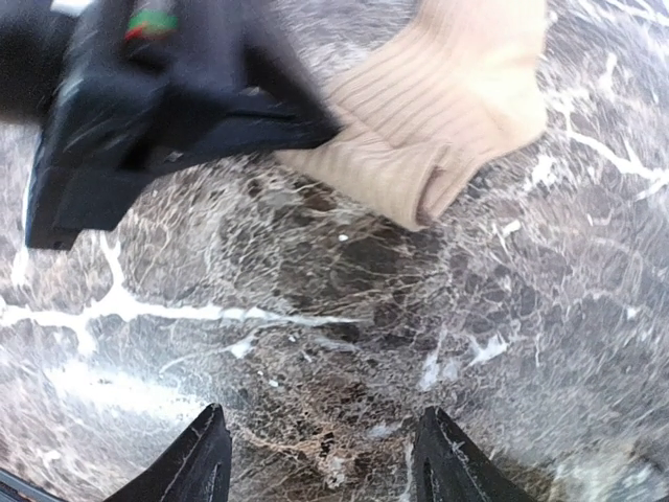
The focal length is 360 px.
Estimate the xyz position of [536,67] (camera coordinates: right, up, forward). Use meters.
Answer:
(0.119, 0.103, 0.159)

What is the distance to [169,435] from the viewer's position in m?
0.13

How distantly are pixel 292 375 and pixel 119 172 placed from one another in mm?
105

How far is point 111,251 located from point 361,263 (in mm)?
109

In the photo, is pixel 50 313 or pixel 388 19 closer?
pixel 50 313

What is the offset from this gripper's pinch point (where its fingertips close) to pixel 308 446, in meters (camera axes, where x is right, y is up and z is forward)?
(-0.007, -0.027, 0.038)

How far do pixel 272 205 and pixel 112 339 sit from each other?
9.2 cm

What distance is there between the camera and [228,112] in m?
0.06

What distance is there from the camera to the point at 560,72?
0.16 m

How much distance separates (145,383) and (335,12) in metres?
0.20

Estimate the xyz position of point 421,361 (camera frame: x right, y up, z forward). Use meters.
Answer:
(0.039, -0.045, 0.137)

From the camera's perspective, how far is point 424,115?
5.75 inches

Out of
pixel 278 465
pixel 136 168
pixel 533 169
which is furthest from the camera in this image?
pixel 533 169

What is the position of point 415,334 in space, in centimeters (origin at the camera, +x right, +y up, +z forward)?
(3.6, -3.3, 13.9)

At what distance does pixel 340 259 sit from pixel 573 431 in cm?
14.7

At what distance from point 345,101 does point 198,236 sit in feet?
0.28

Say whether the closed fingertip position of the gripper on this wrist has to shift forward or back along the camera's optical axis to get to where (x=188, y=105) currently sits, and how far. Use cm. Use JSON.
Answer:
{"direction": "back", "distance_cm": 4.3}

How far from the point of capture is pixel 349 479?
0.13 m

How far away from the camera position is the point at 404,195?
0.366 feet

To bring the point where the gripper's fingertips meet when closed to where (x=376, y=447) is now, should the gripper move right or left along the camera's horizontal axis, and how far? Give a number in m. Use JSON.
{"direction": "right", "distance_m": 0.021}

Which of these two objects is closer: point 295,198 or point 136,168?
point 136,168

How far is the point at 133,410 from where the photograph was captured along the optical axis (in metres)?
0.13

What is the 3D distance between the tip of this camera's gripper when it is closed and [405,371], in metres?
0.05

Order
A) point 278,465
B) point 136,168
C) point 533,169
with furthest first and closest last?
point 533,169 > point 278,465 > point 136,168

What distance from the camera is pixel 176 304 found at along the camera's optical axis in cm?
13.8

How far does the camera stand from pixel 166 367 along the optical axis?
0.439 ft

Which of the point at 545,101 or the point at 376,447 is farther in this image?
the point at 545,101
